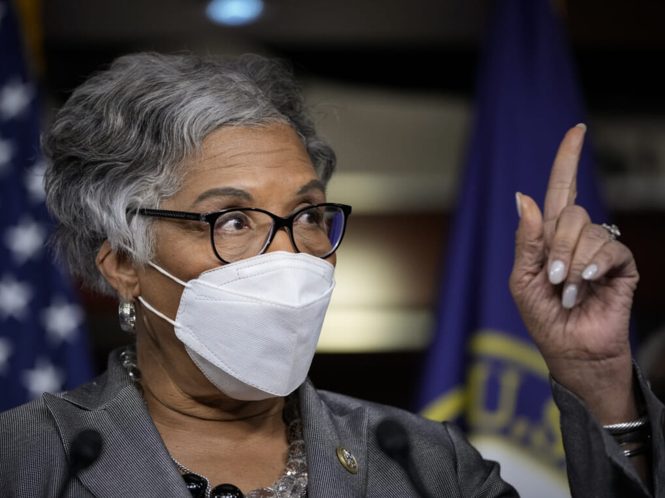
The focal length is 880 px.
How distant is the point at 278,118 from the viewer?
1868 millimetres

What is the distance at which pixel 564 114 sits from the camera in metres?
3.45

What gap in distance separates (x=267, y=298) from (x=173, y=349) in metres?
0.26

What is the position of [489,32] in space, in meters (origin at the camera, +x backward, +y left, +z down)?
(-3.59, -0.64, -0.88)

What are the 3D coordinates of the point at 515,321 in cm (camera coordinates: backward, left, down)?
(-317, -66, 26)

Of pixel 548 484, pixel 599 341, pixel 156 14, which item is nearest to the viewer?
pixel 599 341

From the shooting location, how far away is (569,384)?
153 cm

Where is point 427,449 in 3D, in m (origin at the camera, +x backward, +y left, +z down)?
(-1.76, -0.19, 0.40)

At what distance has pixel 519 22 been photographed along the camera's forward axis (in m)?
3.55

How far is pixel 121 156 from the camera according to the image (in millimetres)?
1783

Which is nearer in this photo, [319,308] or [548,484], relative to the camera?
[319,308]

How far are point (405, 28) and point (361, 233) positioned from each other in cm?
120

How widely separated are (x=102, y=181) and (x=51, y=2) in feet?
10.2

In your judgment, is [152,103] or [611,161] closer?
[152,103]

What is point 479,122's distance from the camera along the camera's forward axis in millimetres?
3518

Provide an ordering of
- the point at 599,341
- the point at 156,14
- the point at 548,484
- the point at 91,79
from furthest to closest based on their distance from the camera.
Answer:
the point at 156,14, the point at 548,484, the point at 91,79, the point at 599,341

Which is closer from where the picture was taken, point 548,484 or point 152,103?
point 152,103

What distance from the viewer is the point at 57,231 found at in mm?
1976

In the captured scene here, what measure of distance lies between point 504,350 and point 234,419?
159 cm

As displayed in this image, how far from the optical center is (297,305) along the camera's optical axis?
163cm

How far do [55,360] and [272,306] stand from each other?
200 centimetres

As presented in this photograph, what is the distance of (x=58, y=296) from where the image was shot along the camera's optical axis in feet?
11.1

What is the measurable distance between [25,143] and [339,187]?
224cm
